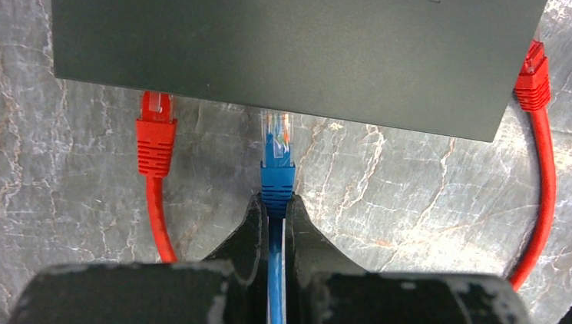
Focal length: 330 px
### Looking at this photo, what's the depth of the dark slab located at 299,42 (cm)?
~11.0 centimetres

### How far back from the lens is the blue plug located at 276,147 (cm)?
~12.5 centimetres

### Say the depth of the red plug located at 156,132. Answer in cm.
~11.8 centimetres

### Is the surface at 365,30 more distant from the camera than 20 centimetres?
No

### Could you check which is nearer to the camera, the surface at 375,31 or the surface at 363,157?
The surface at 375,31

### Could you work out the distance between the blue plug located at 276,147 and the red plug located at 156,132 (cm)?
~4.4 centimetres

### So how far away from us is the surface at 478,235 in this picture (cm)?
~18.1 centimetres

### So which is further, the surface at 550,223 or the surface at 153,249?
The surface at 550,223

